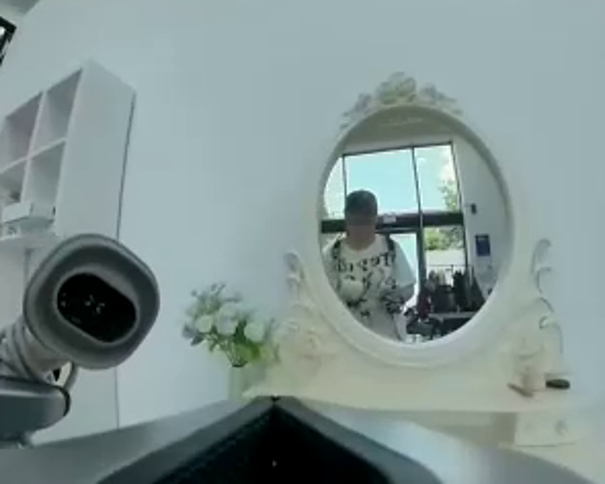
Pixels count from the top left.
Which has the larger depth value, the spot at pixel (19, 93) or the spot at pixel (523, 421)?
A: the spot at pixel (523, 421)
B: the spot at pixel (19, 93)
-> B
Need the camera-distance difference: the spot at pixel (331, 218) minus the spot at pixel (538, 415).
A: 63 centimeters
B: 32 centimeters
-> B
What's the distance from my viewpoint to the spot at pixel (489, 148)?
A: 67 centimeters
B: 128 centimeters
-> A
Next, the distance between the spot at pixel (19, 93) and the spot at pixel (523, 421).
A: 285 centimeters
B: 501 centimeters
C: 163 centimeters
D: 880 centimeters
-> A
